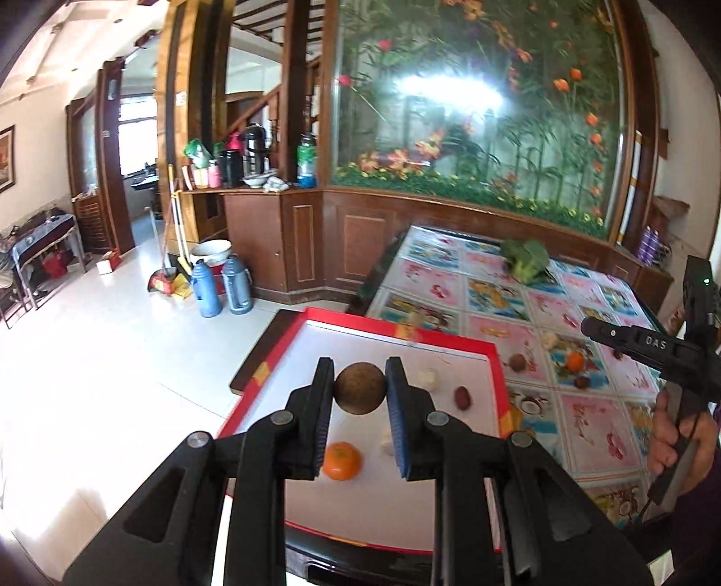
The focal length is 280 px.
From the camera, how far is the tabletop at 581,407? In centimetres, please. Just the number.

26.3

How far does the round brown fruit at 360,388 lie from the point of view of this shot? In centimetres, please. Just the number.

10.4

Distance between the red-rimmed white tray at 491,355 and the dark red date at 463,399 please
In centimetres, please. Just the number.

9.1

